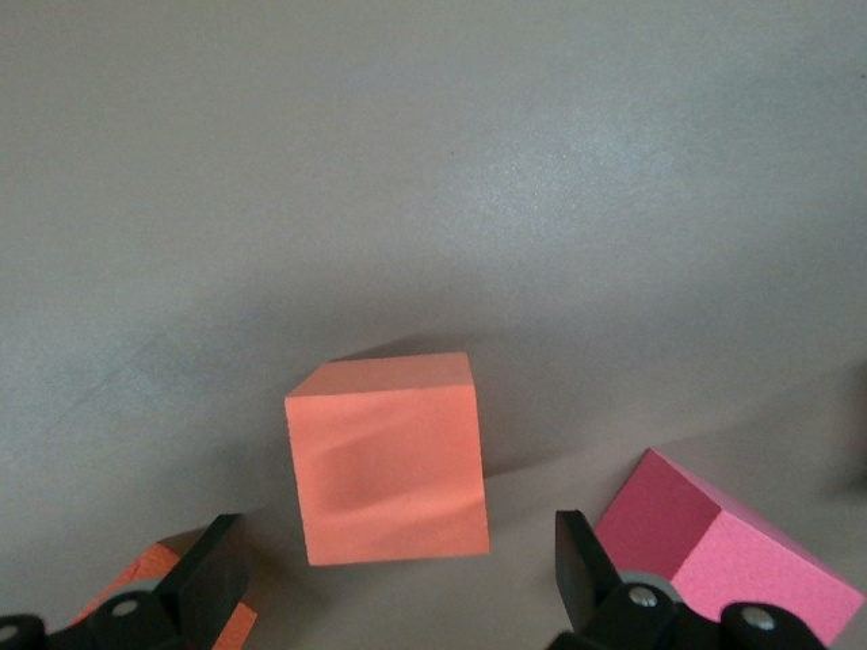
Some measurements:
When the orange block at 384,429 and the pink block at 669,527 are compared by distance to the fingertips, the closer is the orange block.
